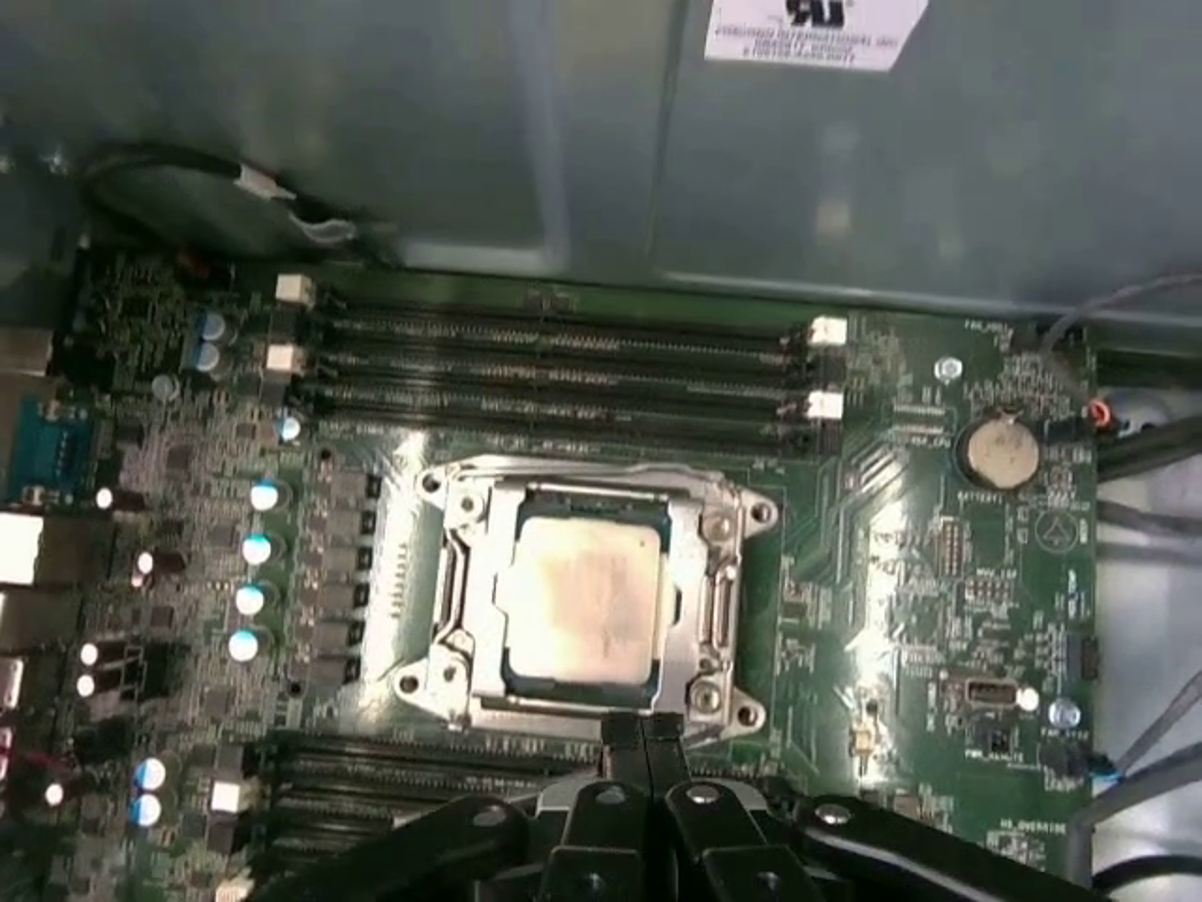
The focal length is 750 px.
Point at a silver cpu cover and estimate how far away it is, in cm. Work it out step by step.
Location: (586, 602)
Edge pixels: (438, 589), (736, 609)
Apparent span = √((736 - 438)² + (609 - 589)²) = 299 px
Real span ≈ 8.2 cm
Distance from the camera = focal length × real span / apparent span = 750 × 8.2 / 299 = 20.6 cm
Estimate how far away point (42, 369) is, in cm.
19.3
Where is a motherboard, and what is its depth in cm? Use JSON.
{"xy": [369, 530], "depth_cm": 21.1}
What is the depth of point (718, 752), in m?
0.20
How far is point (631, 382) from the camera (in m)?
0.21
